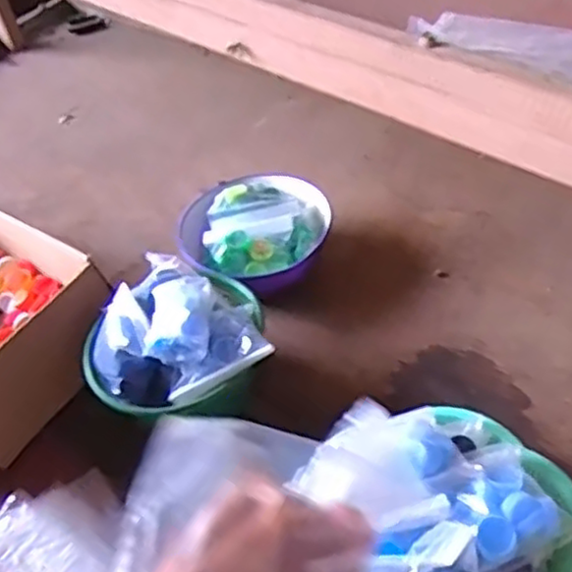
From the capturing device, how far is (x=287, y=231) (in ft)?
3.089

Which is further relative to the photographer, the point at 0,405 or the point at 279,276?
the point at 279,276

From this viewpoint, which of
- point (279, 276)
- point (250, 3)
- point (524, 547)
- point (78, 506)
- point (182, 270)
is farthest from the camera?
point (279, 276)

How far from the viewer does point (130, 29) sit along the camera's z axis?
1640 mm

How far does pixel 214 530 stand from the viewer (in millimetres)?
385

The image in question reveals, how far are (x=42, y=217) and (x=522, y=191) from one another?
0.778m

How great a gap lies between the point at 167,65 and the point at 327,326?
0.874 meters

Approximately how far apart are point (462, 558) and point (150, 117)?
92.7 cm

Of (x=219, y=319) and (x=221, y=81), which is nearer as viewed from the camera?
(x=219, y=319)

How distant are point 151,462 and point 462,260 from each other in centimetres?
66.0

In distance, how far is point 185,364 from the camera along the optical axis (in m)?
0.760

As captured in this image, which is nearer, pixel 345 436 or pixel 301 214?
pixel 345 436

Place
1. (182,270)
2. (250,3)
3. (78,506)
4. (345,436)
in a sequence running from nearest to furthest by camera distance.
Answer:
(345,436) < (250,3) < (78,506) < (182,270)

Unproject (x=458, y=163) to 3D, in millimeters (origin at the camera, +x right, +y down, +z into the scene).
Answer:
(255, -181, 1057)

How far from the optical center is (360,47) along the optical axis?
0.587m

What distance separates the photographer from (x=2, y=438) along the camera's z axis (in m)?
0.819

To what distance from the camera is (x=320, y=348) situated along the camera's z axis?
0.861 meters

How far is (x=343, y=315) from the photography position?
905mm

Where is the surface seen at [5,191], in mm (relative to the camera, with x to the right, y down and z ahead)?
(-516, -174, 1318)

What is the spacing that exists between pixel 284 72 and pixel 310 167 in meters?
0.513

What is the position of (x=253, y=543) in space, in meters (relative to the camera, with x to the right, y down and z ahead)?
(-0.018, 0.138, 0.381)

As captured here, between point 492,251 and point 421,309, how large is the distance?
0.496 feet

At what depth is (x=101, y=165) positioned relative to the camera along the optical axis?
124.0cm
